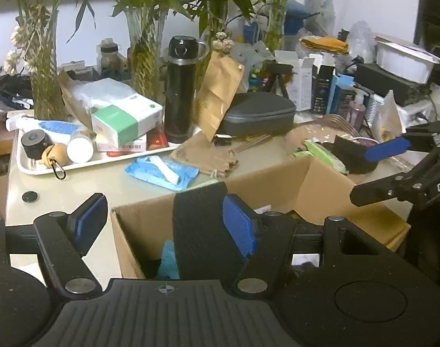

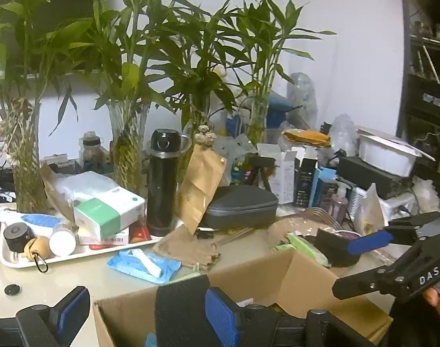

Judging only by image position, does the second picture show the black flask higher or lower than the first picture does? lower
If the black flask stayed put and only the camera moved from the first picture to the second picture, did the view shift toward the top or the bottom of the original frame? the top
